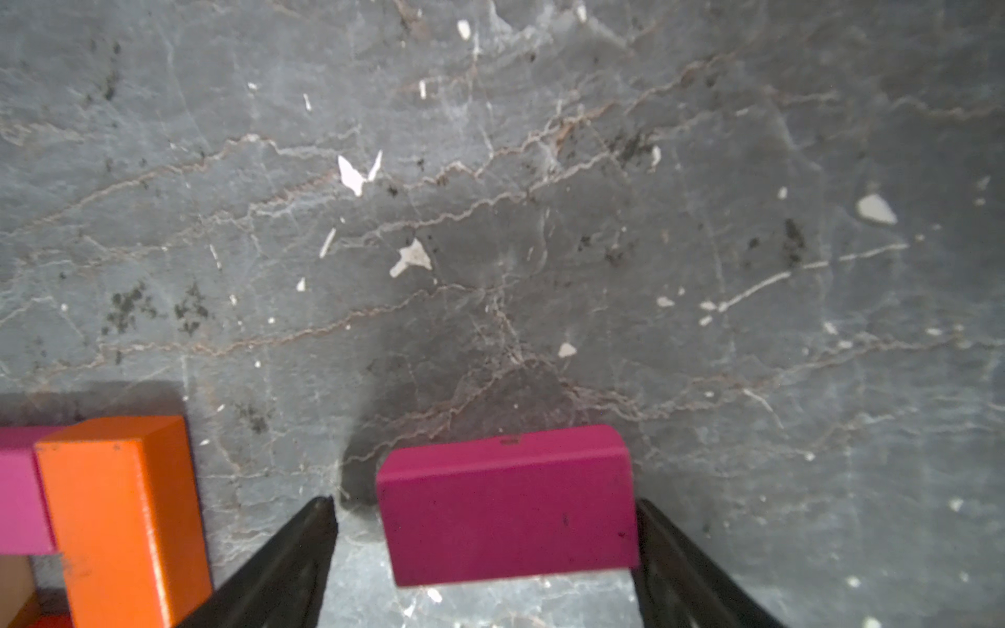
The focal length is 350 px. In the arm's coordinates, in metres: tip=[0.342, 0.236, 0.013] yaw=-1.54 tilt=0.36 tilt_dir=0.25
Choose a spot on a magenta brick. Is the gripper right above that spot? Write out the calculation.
Magenta brick: at (505, 522)
Going straight down, the gripper lands at: (486, 515)
Offset right in the image ≈ 0.005 m
Offset up in the image ≈ 0.008 m
Image right, in the arm's axes = (cos(yaw), sin(yaw)) = (cos(-1.54), sin(-1.54)) = (0.031, -1.000)
Image up, in the arm's axes = (-sin(yaw), cos(yaw)) = (1.000, 0.031)
Move = offset right × image right + offset up × image up = 0.005 × (0.031, -1.000) + 0.008 × (1.000, 0.031) = (0.008, -0.005) m
Target = tip + move = (0.342, 0.236) + (0.008, -0.005) = (0.350, 0.231) m
Length of the move = √(0.008² + (-0.005)²) = 0.009 m
Lined up (within 0.02 m)? 0.009 < 0.02, so yes
